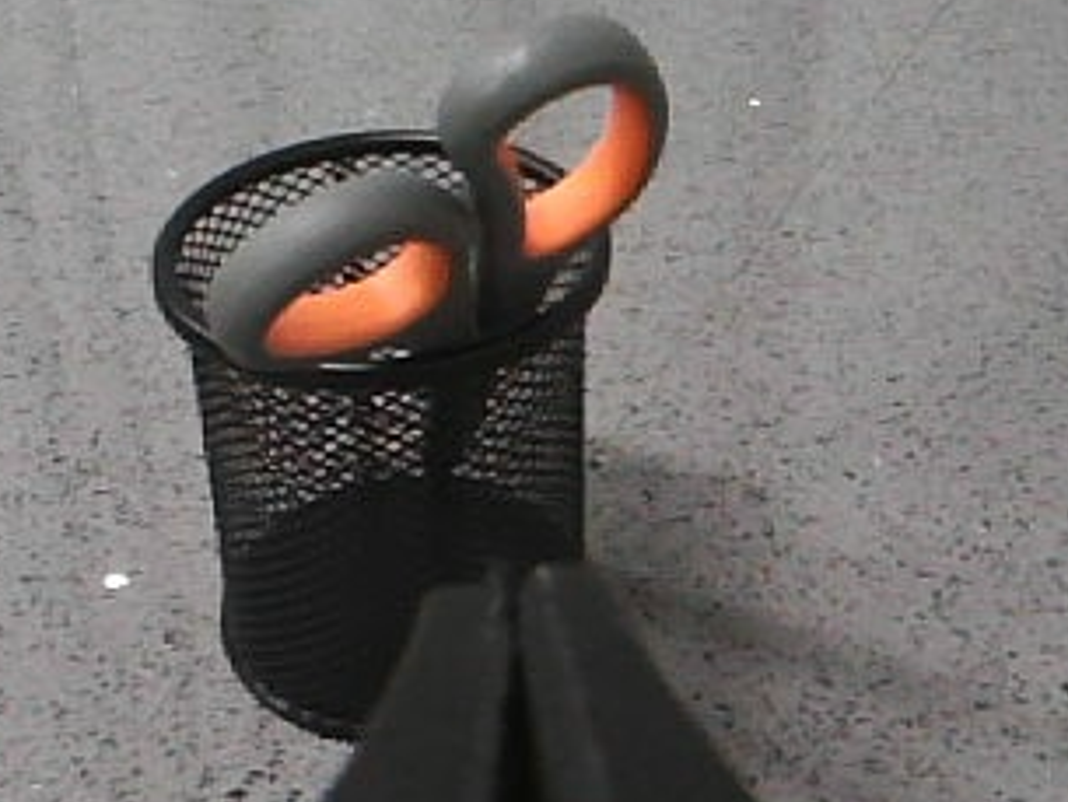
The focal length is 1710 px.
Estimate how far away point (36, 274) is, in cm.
51.4
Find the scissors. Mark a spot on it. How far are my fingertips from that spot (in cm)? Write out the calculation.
Where the fingertips would meet: pixel (531, 708), depth ≈ 11.7 cm
Scissors: pixel (474, 260), depth ≈ 28.4 cm
Forward = object depth − fingertip depth = 28.4 − 11.7 = 16.7 cm
Right of the fingertips ≈ -0.9 cm
Down from the fingertips ≈ -2.9 cm
Straight-line distance = √(forward² + right² + down²) = √(16.7² + (-0.9)² + (-2.9)²) = 17.0 cm
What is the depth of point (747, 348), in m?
0.467
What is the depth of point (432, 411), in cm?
29.2
